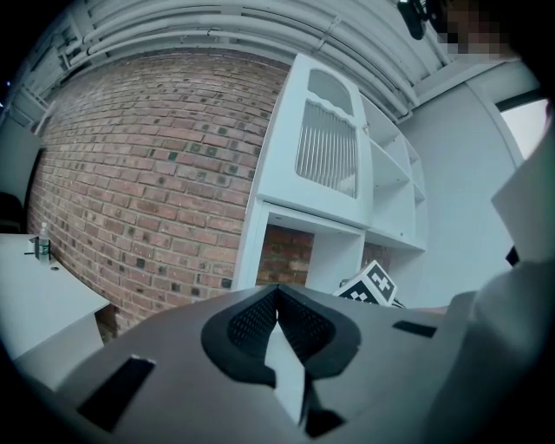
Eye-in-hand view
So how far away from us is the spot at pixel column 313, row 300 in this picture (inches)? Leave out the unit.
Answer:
3.0
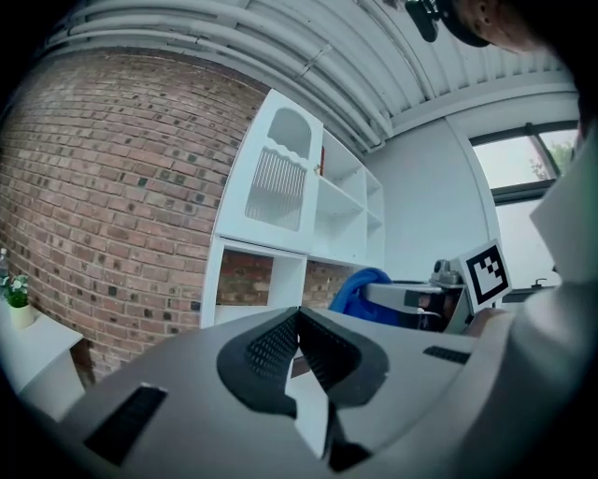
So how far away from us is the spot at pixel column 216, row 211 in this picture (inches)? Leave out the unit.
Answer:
23.2
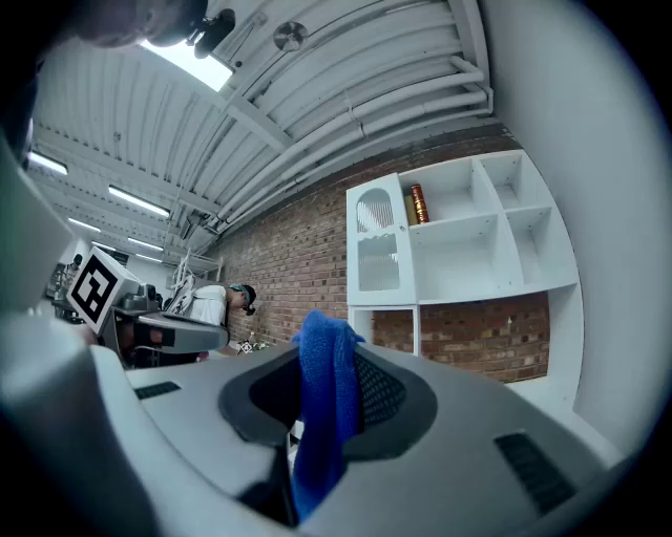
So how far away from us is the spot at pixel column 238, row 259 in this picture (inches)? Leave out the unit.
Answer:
86.9
